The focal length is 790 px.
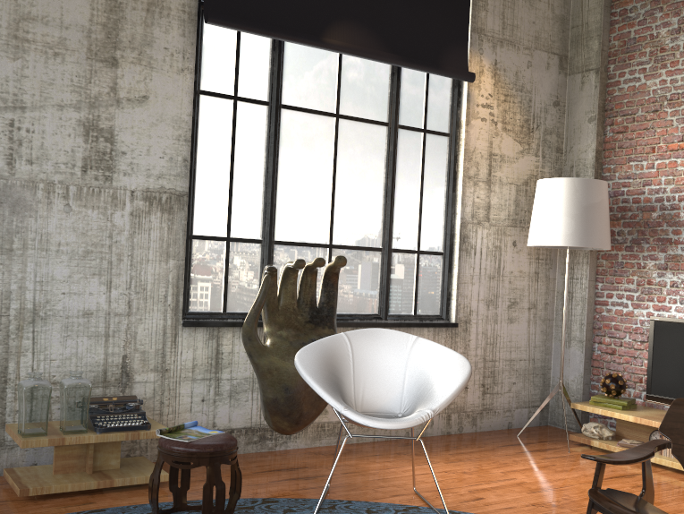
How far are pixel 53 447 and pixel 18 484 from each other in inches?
23.4

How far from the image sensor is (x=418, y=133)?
6.78 metres

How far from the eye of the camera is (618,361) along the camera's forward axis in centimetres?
706

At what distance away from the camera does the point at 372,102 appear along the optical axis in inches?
256

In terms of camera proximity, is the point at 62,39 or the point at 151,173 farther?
the point at 151,173

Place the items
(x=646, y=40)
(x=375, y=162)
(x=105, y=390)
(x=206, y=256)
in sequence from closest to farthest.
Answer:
(x=105, y=390) → (x=206, y=256) → (x=375, y=162) → (x=646, y=40)

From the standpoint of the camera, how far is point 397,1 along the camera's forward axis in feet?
21.2

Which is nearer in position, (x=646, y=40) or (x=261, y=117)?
(x=261, y=117)

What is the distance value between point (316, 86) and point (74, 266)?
7.66 feet

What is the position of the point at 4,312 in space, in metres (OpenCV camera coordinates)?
(-2.09, 0.34, 4.91)

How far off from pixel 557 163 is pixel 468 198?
1.17 meters

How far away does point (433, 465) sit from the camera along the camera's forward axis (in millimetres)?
5774

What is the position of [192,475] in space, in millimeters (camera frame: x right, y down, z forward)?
(-975, 1428, 5147)

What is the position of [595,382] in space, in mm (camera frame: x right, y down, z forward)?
(2326, 1156, 7277)

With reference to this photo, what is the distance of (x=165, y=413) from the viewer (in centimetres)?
548

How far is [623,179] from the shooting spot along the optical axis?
713 cm

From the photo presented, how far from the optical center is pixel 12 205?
4.92 meters

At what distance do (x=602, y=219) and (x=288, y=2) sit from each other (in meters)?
3.06

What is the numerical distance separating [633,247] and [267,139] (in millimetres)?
3386

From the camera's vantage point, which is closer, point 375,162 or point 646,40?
point 375,162

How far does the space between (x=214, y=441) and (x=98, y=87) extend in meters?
2.52

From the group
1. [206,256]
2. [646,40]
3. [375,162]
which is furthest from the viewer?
[646,40]

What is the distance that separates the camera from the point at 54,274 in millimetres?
5063
